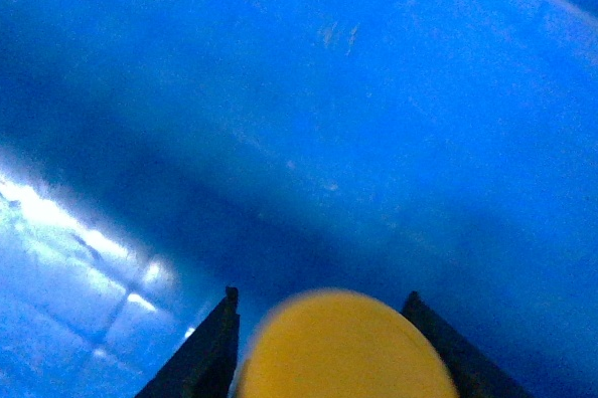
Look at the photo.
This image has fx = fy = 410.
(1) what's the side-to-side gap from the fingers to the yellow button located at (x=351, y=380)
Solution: 0.1 inches to the right
